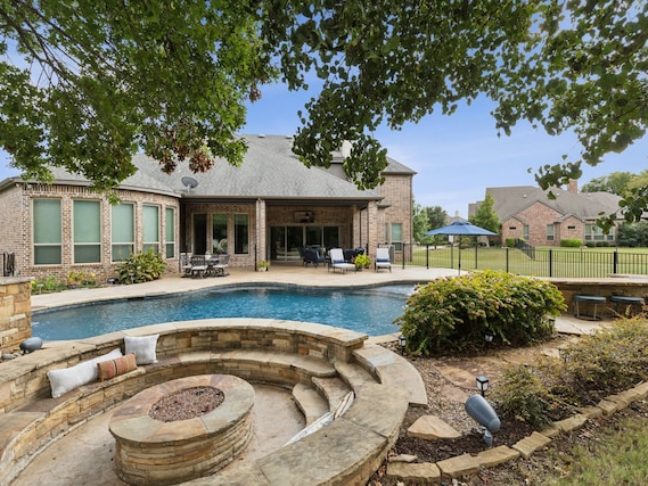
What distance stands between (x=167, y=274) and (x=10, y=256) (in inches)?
189

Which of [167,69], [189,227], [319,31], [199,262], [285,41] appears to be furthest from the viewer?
[189,227]

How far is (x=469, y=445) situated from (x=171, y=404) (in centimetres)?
288

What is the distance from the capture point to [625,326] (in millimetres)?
3940

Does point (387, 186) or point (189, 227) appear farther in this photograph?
point (387, 186)

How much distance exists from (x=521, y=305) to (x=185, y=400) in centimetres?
462

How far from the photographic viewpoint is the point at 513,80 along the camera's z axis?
283 cm

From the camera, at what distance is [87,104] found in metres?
4.73

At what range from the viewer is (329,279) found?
12232mm

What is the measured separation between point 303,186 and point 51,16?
40.3 feet

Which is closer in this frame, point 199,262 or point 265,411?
point 265,411

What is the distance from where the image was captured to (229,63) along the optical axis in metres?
4.16

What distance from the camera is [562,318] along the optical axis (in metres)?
6.59

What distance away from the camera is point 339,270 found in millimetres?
15032

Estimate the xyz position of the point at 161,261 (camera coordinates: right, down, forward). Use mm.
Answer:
(-6405, 725, 12855)

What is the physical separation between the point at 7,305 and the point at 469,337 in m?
7.02

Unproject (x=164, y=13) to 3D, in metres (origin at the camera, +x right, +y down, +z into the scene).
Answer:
(-1.43, -2.06, 2.92)

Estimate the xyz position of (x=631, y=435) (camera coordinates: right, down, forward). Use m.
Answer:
(2.44, 1.53, 2.49)

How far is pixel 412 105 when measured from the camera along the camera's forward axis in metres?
3.00

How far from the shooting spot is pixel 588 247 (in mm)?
31277

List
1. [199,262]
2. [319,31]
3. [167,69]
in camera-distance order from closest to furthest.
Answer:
[319,31] → [167,69] → [199,262]

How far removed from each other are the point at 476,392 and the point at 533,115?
277cm
